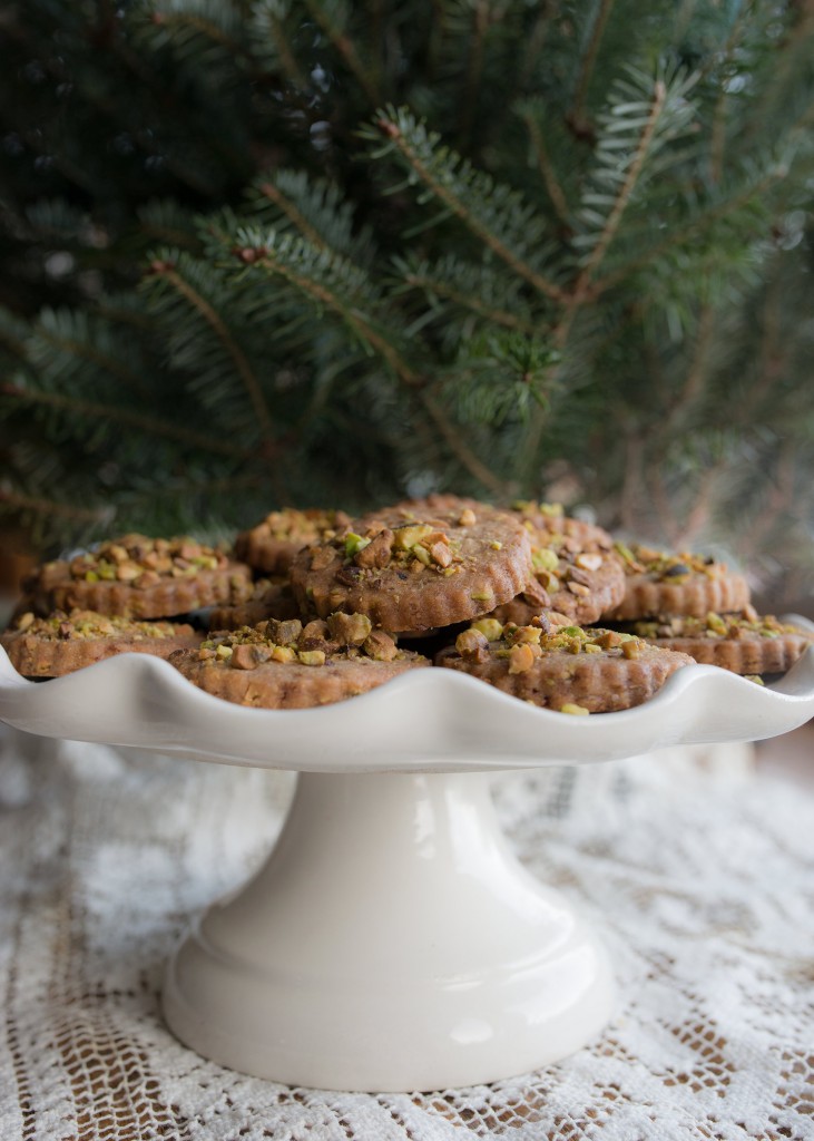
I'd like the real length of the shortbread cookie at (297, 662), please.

I'd say 6.2 cm.

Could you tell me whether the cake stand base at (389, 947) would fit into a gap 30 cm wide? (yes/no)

Yes

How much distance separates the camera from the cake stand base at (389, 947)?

Somewhere near 47.5 cm.

